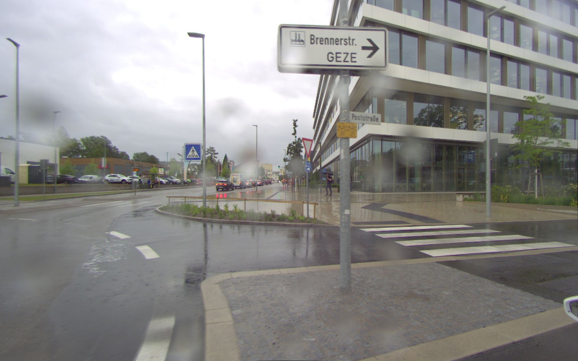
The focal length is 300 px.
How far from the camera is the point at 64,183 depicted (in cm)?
3204

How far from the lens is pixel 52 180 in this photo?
3056 cm

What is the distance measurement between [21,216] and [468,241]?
576 inches

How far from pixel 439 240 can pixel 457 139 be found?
2844cm

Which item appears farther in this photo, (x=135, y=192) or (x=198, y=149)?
(x=135, y=192)

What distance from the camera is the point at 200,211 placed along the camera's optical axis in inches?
457

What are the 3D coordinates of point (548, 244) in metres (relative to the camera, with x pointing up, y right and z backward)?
(-1.30, 5.61, -6.48)

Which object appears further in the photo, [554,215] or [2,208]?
[2,208]

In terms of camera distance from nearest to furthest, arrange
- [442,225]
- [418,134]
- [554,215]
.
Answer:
1. [442,225]
2. [554,215]
3. [418,134]

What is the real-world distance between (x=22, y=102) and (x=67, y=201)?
542 cm

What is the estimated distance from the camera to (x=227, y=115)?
14.3m

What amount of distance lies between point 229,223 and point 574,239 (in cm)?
977

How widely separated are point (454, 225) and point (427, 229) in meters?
1.28

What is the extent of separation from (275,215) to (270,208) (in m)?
1.46

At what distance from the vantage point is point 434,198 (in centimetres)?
1654

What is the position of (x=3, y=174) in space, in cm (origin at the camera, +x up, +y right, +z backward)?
(71, -2559, -2635)

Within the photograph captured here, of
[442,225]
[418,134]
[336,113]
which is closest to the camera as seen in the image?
[336,113]

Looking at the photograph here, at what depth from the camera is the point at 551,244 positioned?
6.48 m

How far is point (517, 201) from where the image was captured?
50.2 feet

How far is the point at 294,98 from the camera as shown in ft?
13.3

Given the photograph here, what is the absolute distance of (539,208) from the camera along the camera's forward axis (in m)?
14.2

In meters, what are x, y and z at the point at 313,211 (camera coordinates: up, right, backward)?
(-1.02, 0.83, -10.89)

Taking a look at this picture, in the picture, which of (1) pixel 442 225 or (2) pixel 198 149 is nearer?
(1) pixel 442 225
